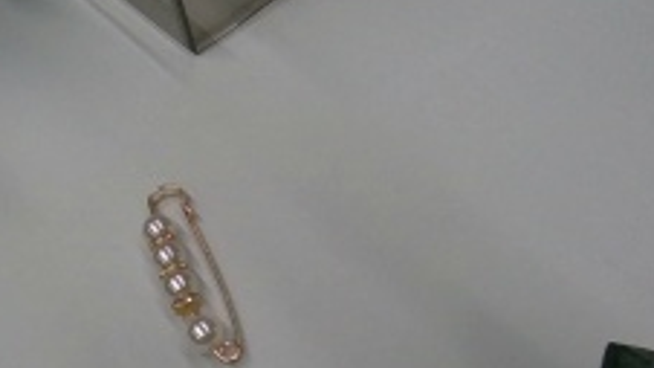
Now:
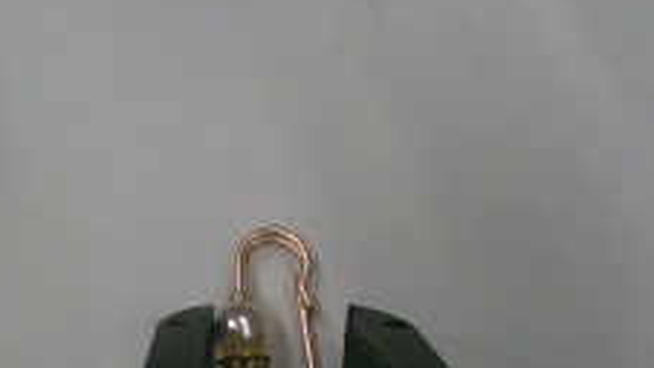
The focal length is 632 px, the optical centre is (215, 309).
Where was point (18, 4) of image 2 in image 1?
[6, 134]
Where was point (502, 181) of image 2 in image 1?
[272, 129]
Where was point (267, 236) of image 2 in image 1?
[165, 189]
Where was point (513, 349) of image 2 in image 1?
[298, 194]
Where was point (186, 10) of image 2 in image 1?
[95, 109]
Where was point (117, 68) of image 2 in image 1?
[66, 145]
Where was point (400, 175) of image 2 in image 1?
[223, 143]
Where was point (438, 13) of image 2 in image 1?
[222, 72]
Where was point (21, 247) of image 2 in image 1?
[40, 236]
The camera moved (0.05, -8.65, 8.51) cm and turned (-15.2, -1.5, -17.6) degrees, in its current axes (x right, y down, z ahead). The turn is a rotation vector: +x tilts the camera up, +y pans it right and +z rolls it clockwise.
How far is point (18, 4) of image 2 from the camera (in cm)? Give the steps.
Same point in image 1: (6, 134)
Lens distortion: small
Corrected for the turn = (6, 134) rotated by (15.2, 1.5, 17.6) degrees = (96, -124)
Parallax in y = -124 − 4 = -128 px
Pixels from centre = -124 − 309 = -433 px
Depth = (focal length × move down − pixels from centre × move ahead) ÷ parallax = (632 × (-8.65) − (-433) × 8.51) ÷ (-128) = (-5466.8 − (-3684.83)) ÷ (-128) = -1781.97 ÷ (-128) = 13.9 cm
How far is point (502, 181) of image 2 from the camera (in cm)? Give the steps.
Same point in image 1: (272, 129)
Lens distortion: small
Corrected for the turn = (272, 129) rotated by (15.2, 1.5, 17.6) degrees = (382, -37)
Parallax in y = -37 − 181 = -218 px
Pixels from centre = -37 − 309 = -346 px
Depth = (focal length × move down − pixels from centre × move ahead) ÷ parallax = (632 × (-8.65) − (-346) × 8.51) ÷ (-218) = (-5466.8 − (-2944.46)) ÷ (-218) = -2522.34 ÷ (-218) = 11.6 cm
